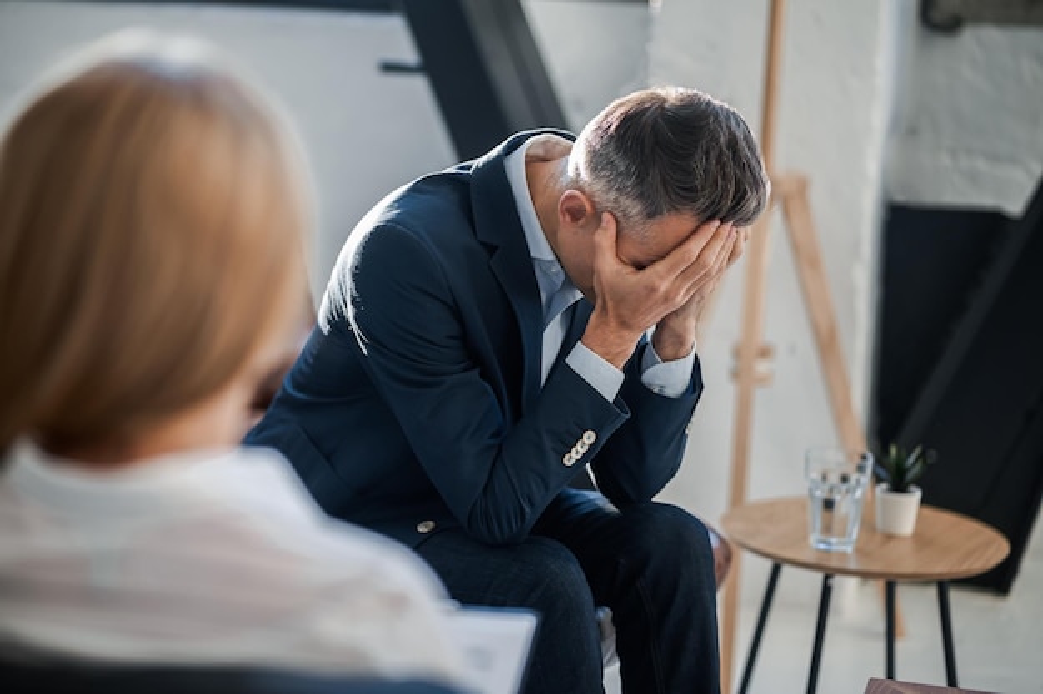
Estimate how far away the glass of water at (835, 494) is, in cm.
338.9
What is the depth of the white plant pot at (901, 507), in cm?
345.8
